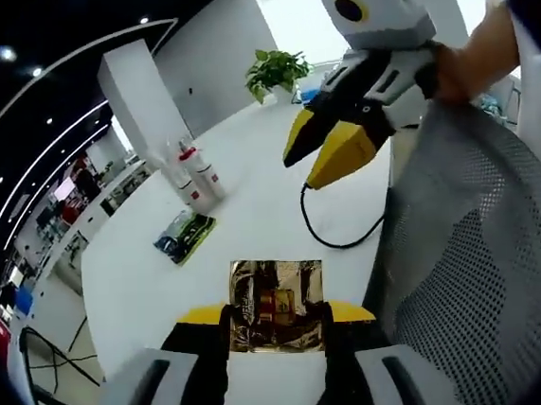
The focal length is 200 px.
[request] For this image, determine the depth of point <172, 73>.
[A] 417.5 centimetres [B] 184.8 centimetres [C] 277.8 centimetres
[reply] C
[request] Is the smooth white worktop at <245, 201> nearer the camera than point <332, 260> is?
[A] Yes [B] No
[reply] B
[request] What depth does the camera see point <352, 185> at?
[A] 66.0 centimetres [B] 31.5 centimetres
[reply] B
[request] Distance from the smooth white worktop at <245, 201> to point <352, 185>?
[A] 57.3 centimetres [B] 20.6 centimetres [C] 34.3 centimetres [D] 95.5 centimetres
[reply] B
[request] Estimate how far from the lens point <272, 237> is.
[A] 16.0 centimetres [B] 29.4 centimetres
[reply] B
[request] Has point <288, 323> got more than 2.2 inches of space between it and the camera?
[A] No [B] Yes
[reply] B
